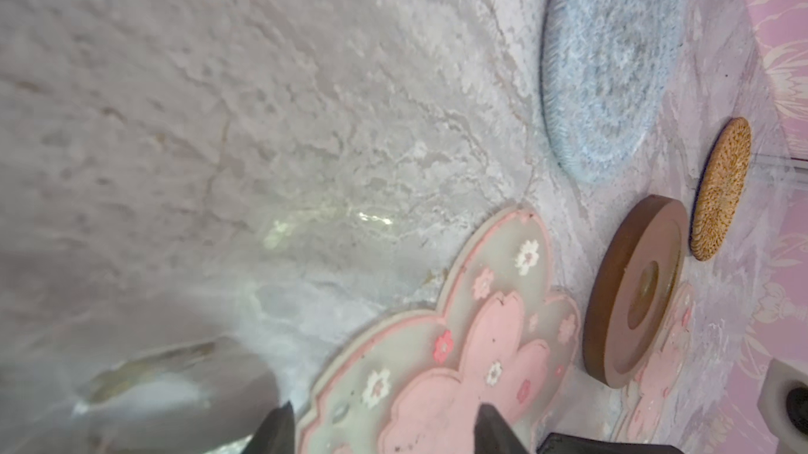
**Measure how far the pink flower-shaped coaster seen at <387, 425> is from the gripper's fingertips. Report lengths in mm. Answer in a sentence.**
The pink flower-shaped coaster seen at <387, 425> is located 36 millimeters from the end effector's fingertips.

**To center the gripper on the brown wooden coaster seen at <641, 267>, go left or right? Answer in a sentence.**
The side of the gripper that the brown wooden coaster seen at <641, 267> is on is the right.

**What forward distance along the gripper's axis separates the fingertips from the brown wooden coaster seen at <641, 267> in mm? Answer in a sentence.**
In the gripper's forward direction, the gap from the tips to the brown wooden coaster seen at <641, 267> measures 116 millimeters.

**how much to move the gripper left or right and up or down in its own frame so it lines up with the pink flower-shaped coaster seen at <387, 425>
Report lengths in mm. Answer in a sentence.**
The in-plane displacement from the gripper axis to the pink flower-shaped coaster seen at <387, 425> amounts to 2 millimeters right and 29 millimeters down.

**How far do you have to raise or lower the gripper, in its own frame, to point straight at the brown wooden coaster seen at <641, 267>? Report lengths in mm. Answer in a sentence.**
The gripper's vertical error to the brown wooden coaster seen at <641, 267>, expressed in its own frame, is 40 millimeters down.

